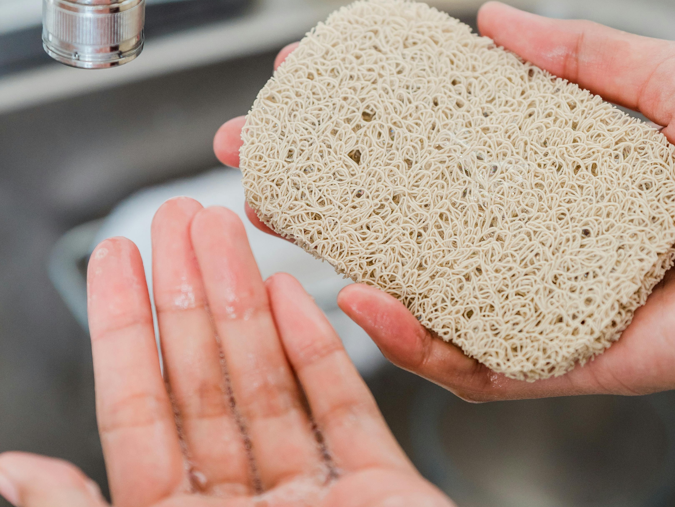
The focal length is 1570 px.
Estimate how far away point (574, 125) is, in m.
0.403
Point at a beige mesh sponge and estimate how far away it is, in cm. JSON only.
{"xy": [465, 185], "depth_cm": 39.8}
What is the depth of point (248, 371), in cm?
38.8
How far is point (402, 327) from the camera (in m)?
0.392
